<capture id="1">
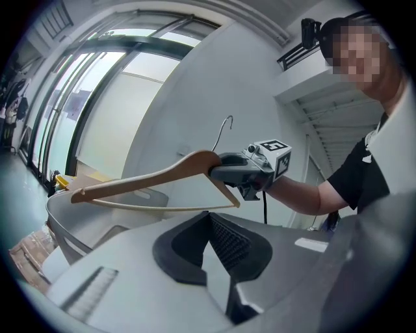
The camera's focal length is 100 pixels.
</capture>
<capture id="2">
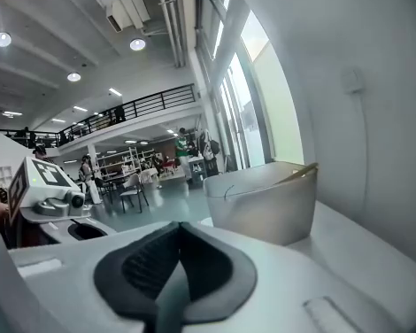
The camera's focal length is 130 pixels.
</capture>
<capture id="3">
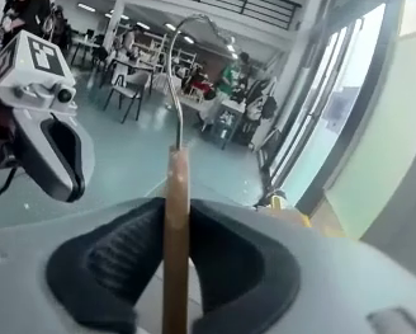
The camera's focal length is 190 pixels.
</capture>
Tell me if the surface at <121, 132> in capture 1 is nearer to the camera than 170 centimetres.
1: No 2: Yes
2
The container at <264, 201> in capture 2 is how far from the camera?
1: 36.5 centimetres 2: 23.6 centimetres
1
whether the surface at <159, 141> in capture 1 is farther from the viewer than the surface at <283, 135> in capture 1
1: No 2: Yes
1
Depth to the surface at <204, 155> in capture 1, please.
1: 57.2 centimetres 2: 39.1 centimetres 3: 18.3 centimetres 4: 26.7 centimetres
3
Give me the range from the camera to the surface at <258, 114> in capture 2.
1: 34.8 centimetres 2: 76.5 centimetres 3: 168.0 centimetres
3
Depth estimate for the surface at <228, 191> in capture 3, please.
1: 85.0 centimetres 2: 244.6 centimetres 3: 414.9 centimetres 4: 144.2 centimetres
2
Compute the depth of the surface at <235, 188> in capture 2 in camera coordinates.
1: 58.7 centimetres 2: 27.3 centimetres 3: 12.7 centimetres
1
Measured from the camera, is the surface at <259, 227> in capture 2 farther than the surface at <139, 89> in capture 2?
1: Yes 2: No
2
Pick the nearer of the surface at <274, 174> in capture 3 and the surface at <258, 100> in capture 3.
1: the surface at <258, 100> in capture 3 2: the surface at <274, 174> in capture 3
2
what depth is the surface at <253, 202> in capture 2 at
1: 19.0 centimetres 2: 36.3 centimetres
2
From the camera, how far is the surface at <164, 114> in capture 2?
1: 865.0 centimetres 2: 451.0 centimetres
2
